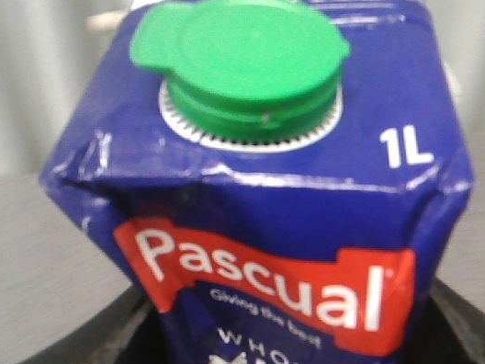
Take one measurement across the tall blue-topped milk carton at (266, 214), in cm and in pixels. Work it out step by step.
True size ~ 5.7 cm
Opposite edges: (66, 214), (460, 214)
Size in the image = 460 - 66 = 394 px
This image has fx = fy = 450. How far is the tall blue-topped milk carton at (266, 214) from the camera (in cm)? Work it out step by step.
Depth = focal length * true size / size in the image = 450 * 5.7 / 394 = 6.5 cm
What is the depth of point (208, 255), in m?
0.074
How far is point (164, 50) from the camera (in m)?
0.067
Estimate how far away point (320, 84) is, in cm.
6.0
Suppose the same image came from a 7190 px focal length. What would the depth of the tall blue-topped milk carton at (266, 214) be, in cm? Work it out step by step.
Depth = focal length * true size / size in the image = 7190 * 5.7 / 394 = 104.0 cm
